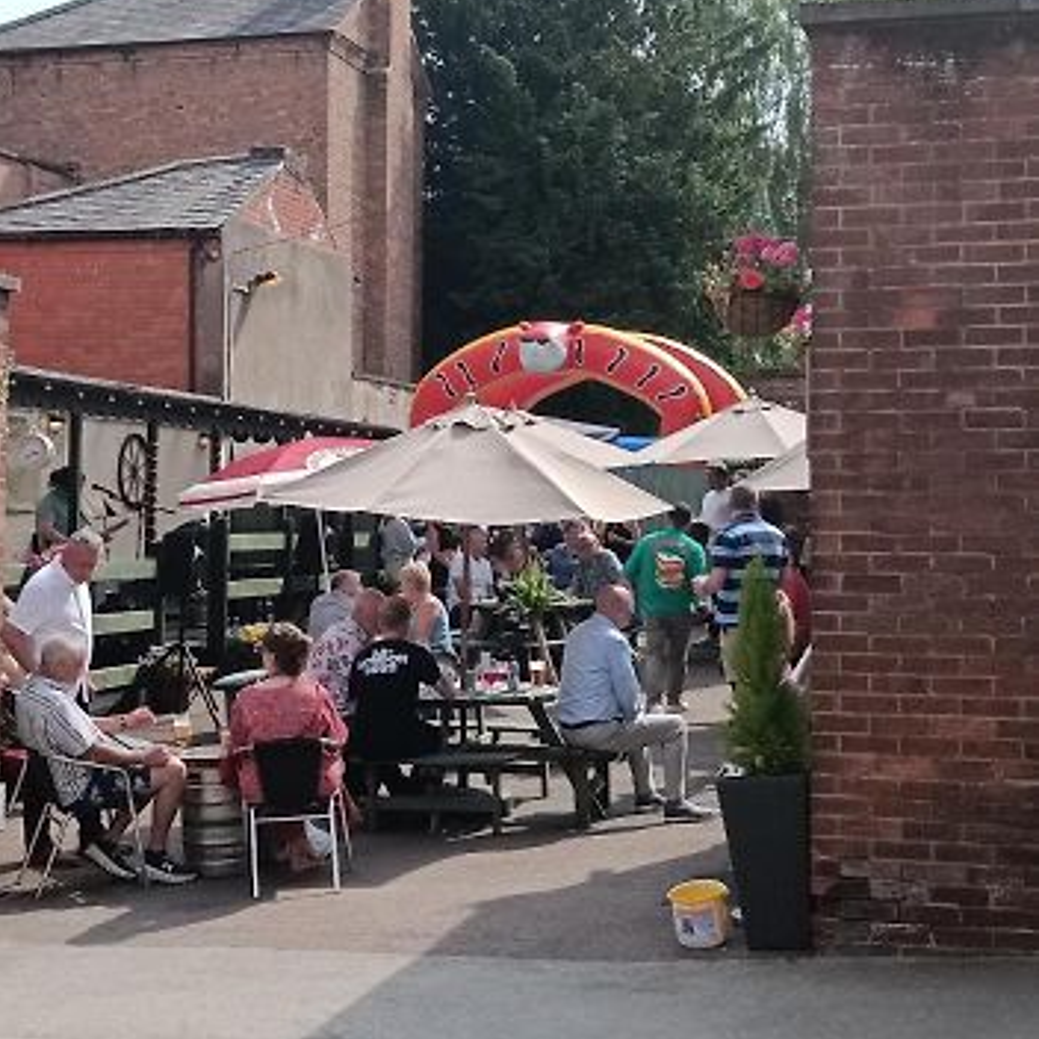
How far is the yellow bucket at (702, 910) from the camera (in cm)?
846.9
